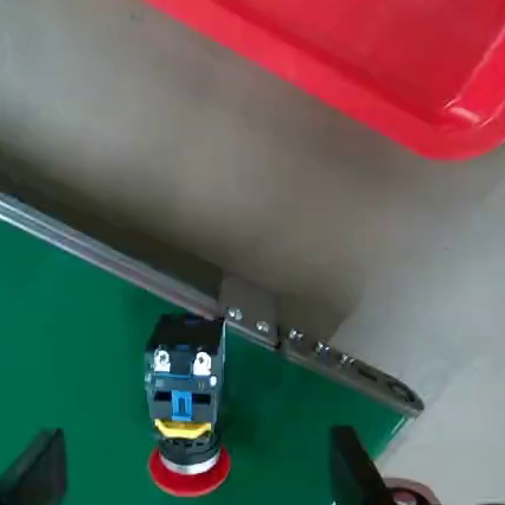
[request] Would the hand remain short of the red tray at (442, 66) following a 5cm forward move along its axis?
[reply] Yep.
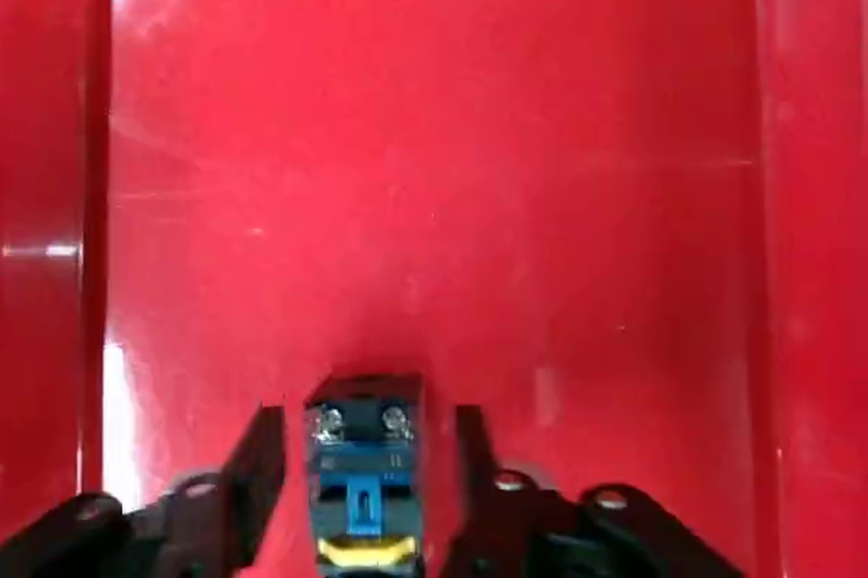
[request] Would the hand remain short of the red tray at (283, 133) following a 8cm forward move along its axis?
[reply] Nope.
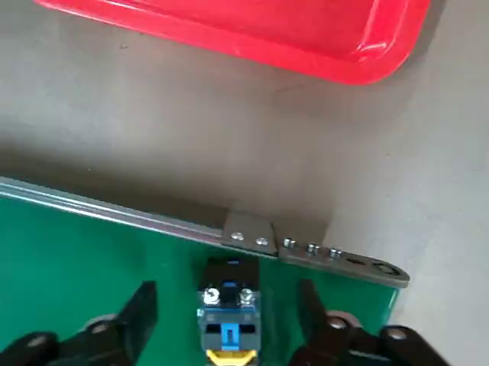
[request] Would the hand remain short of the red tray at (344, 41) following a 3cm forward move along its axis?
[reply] Yep.
